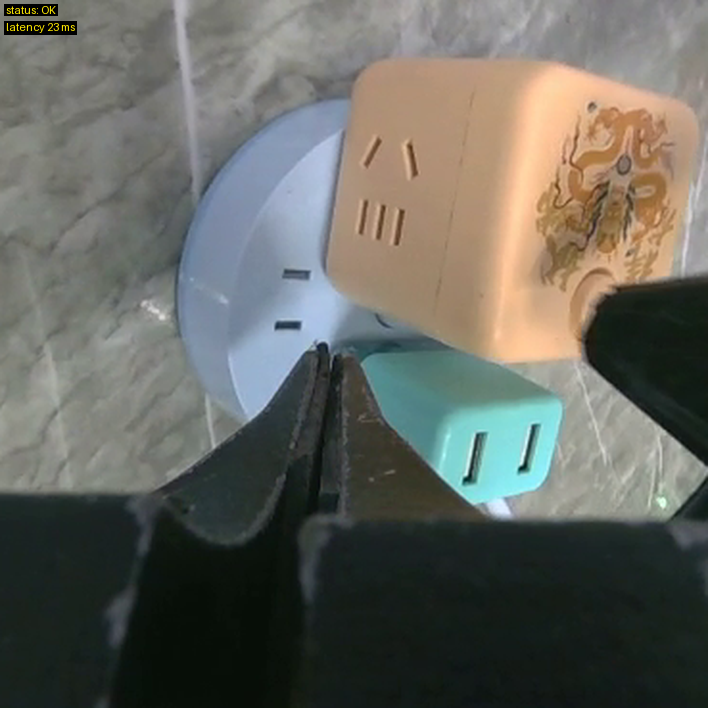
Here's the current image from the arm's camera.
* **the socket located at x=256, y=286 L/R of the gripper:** left
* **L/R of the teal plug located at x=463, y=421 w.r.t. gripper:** right
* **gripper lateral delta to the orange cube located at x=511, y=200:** right: 3.2 centimetres
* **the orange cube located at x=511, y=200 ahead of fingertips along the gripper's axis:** 1.5 centimetres
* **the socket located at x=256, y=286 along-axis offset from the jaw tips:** 2.7 centimetres
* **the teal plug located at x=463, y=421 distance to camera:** 15.8 centimetres
